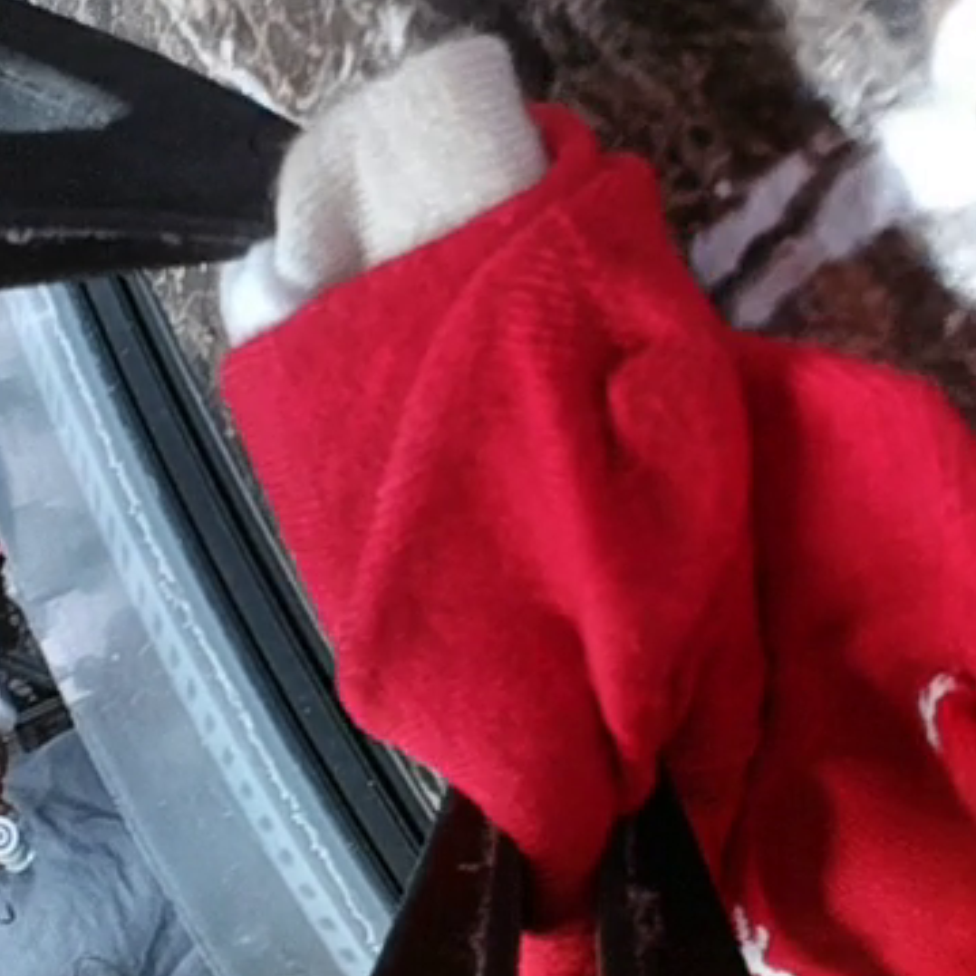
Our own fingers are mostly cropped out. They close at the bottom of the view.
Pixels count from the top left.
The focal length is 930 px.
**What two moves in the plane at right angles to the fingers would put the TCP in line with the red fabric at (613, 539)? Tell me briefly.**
Go 0.4 centimetres right and 5.1 centimetres up.

